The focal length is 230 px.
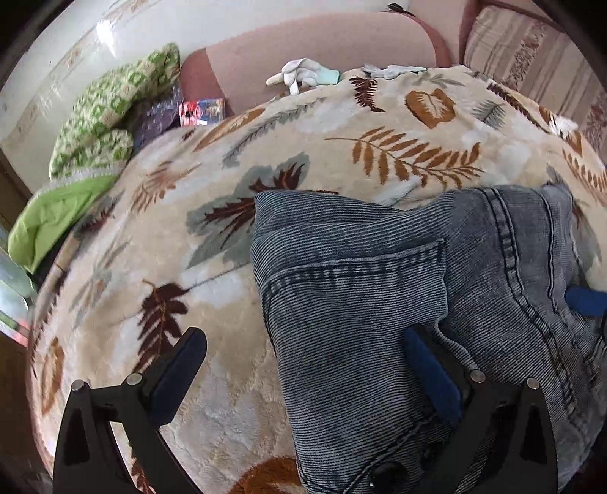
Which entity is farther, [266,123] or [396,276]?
[266,123]

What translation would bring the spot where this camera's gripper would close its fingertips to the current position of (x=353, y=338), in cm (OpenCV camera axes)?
(2.4, 0.1, -2.9)

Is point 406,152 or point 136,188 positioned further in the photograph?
point 136,188

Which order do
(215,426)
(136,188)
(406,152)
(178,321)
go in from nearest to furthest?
(215,426) → (178,321) → (406,152) → (136,188)

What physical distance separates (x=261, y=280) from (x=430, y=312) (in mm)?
89

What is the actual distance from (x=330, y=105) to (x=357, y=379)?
0.38 meters

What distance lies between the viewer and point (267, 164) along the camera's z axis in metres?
0.26

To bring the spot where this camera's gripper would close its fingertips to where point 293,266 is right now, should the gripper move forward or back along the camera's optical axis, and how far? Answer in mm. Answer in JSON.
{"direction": "back", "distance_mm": 21}

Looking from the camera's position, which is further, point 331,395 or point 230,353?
point 230,353

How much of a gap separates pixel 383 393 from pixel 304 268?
0.07 metres

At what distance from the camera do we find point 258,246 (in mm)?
122

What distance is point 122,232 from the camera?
0.866 ft

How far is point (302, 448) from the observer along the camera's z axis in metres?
0.09

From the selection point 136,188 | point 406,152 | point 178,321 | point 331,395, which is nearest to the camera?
point 331,395

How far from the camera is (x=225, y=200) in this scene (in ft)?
0.77

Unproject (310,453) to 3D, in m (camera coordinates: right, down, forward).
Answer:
(0.004, 0.090, 0.082)

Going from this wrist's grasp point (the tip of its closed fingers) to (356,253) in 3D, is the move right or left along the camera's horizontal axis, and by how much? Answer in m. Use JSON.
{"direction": "right", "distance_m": 0.026}

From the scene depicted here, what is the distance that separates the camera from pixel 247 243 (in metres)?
0.19

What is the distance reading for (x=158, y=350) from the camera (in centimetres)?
15.0

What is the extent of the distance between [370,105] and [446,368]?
369mm

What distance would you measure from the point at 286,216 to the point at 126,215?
1.066 feet

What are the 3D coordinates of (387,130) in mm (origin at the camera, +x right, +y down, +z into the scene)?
(109, -167, 250)

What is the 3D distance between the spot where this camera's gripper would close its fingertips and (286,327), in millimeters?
26

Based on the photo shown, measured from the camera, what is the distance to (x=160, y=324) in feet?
0.54

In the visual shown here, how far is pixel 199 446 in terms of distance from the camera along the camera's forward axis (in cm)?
10.4

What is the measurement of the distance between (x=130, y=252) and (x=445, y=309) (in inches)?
12.48

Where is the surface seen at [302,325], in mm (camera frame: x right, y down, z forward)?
(0, 29, 104)
